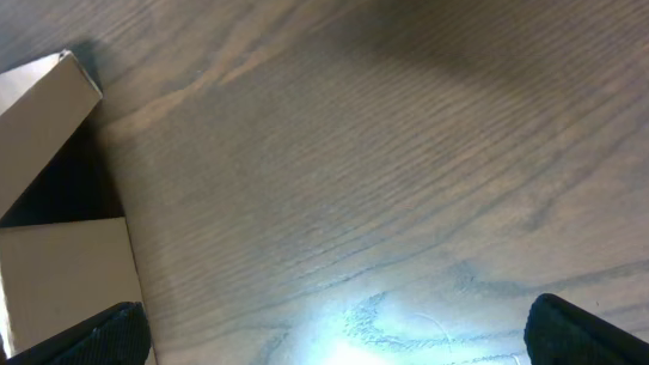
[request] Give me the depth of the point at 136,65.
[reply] 12.0 inches
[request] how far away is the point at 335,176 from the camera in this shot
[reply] 10.4 inches
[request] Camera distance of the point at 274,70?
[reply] 10.8 inches
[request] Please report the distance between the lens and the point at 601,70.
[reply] 8.8 inches
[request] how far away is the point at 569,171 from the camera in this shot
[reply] 9.0 inches
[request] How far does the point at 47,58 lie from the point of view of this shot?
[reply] 11.6 inches
